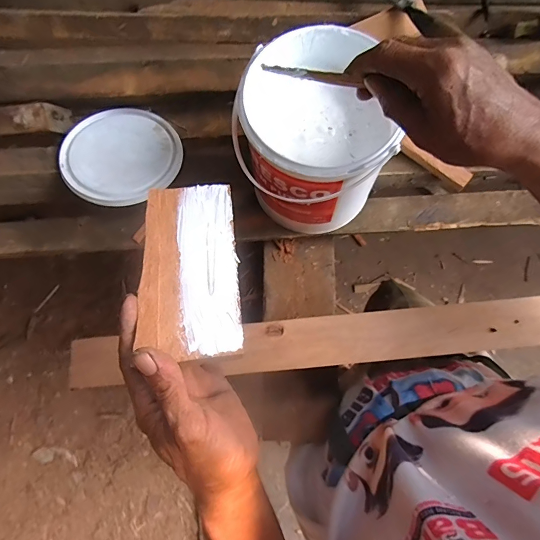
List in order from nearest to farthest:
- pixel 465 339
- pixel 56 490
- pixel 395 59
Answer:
pixel 395 59, pixel 465 339, pixel 56 490

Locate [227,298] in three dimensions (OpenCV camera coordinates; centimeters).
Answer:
(-3.4, 2.3, 30.2)

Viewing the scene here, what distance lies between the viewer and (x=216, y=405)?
32.1 centimetres

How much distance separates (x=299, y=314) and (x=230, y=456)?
12.33 inches

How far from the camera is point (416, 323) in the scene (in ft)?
1.424

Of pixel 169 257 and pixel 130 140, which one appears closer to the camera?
pixel 169 257

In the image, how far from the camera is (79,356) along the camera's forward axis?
0.439m

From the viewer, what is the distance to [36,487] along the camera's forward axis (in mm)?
1197

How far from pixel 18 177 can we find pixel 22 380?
37.70 inches

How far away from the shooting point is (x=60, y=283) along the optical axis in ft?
4.241

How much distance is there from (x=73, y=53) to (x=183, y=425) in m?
0.652

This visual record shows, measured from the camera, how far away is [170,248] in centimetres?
31.9

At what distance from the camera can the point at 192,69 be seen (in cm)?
54.6

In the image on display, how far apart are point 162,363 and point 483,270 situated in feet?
4.402

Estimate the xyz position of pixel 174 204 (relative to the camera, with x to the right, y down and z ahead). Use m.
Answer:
(-0.084, -0.057, 0.336)

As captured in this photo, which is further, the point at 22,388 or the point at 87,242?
the point at 22,388

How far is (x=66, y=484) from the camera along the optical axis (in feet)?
3.944

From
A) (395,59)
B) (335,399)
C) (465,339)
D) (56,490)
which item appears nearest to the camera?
(395,59)

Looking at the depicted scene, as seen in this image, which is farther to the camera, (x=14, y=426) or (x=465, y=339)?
(x=14, y=426)

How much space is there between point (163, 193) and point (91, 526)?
4.152 feet

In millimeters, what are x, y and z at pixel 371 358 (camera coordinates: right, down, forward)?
(115, 101, 433)

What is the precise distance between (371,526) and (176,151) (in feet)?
1.701

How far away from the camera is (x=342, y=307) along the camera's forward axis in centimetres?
130.9
